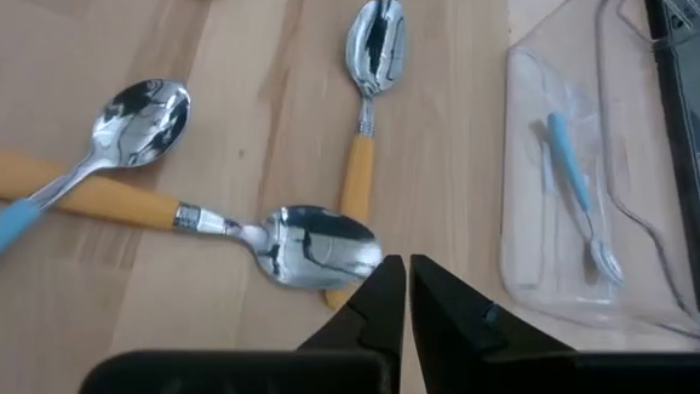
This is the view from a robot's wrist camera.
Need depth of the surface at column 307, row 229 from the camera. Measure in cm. About 19.1 centimetres.
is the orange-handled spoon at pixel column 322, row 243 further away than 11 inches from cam no
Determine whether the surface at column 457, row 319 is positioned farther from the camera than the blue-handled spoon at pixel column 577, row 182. no
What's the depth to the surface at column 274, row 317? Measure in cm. 18.7 centimetres or so.
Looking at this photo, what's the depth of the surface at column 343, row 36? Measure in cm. It's roughly 24.9 centimetres from the lens.
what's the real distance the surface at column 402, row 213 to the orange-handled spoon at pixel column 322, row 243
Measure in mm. The distance is about 68 millimetres.
